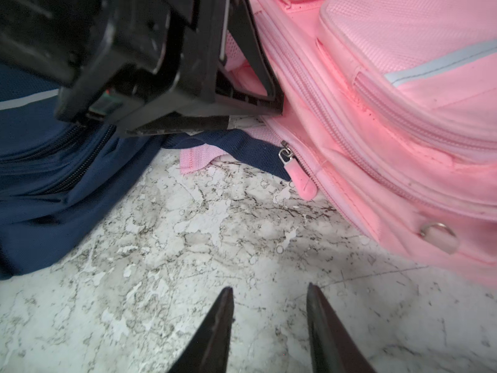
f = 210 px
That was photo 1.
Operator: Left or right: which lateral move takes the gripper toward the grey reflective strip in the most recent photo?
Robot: right
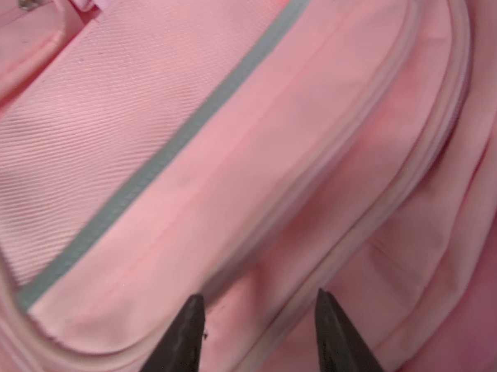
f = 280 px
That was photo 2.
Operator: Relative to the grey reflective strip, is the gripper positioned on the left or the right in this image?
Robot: right
